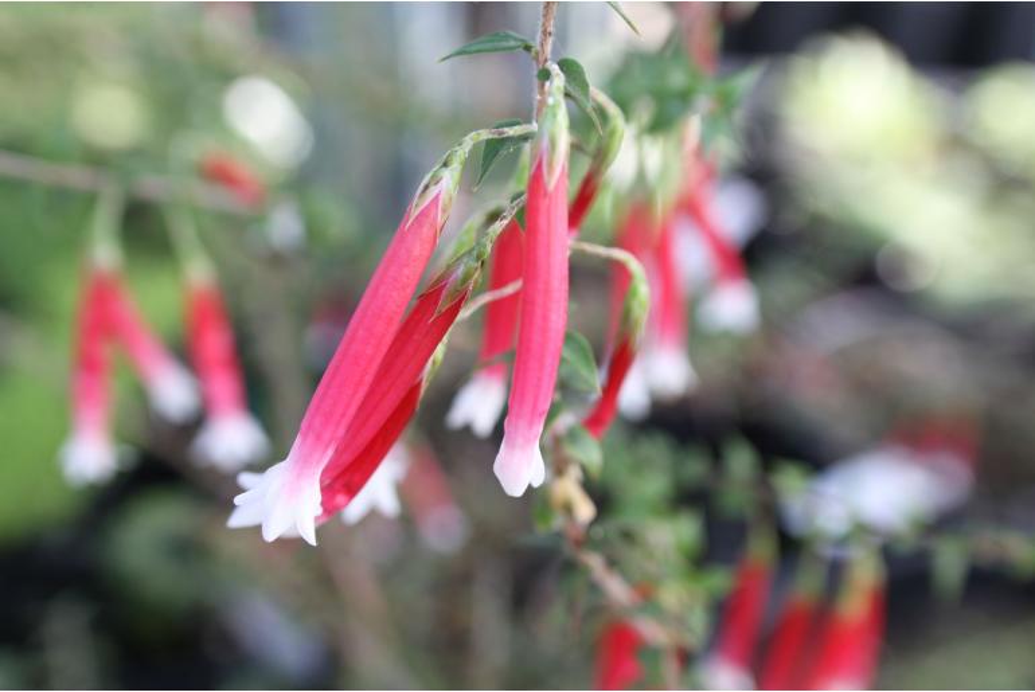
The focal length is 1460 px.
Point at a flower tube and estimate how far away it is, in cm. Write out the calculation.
Pixel: (538, 298)
Edges: (522, 492), (558, 69)
Apparent span = √((558 - 522)² + (492 - 69)²) = 425 px
Actual span ≈ 2.6 cm
Depth = focal length · actual span / apparent span = 1460 · 2.6 / 425 = 8.9 cm
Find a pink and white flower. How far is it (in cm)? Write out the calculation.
Pixel: (351, 367)
Edges: (268, 539), (464, 147)
Apparent span = √((464 - 268)² + (539 - 147)²) = 438 px
Actual span ≈ 2.8 cm
Depth = focal length · actual span / apparent span = 1460 · 2.8 / 438 = 9.3 cm
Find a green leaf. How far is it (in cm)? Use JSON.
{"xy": [493, 45], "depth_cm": 9.1}
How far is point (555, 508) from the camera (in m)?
0.11
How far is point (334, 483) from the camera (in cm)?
9.7
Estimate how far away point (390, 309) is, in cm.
9.2
